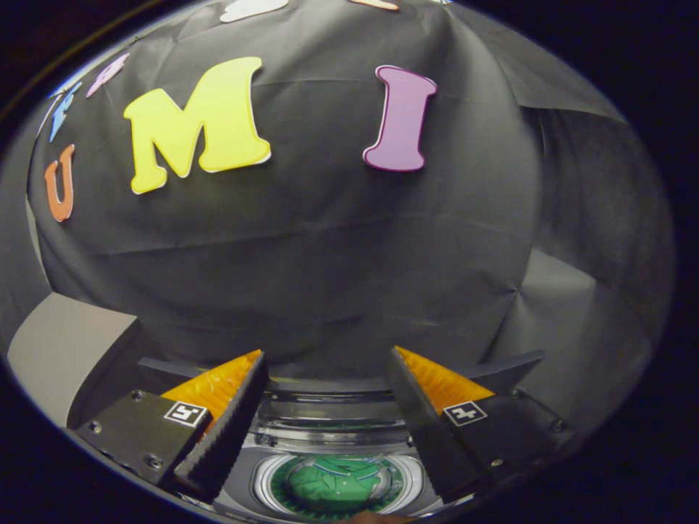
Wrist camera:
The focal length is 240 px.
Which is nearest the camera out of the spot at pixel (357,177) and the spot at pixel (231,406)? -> spot at pixel (231,406)
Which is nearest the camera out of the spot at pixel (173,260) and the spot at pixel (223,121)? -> spot at pixel (223,121)
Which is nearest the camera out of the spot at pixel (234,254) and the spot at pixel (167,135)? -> spot at pixel (167,135)
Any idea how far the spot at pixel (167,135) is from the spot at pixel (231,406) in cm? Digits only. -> 51.0
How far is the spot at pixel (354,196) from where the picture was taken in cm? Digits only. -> 45.8
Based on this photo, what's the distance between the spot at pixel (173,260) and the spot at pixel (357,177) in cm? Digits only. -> 48.8
